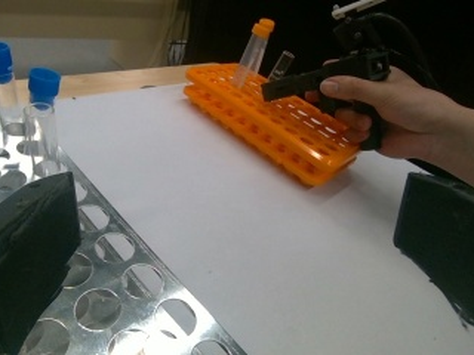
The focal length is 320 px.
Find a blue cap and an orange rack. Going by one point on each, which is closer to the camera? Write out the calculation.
Blue cap: at (45, 77), depth: about 17.6 cm
Orange rack: at (282, 126), depth: about 38.5 cm
Depths: 17.6 < 38.5
Answer: blue cap
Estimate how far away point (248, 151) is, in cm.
41.6
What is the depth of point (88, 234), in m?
0.162
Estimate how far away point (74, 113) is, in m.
0.380
